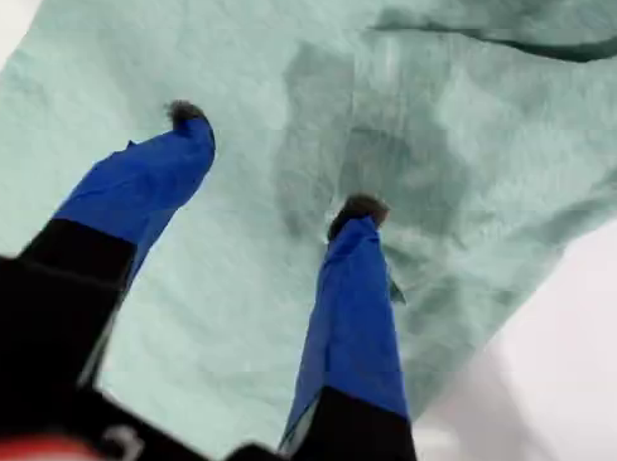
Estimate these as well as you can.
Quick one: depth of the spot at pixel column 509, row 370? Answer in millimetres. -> approx. 217 mm
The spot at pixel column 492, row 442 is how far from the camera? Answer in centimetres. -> approx. 23.2 cm
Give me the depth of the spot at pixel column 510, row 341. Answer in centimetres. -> approx. 21.3 cm
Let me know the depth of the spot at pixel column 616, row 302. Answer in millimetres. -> approx. 192 mm
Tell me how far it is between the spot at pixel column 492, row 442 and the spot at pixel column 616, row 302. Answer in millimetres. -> approx. 75 mm
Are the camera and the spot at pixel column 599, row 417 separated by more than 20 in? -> no
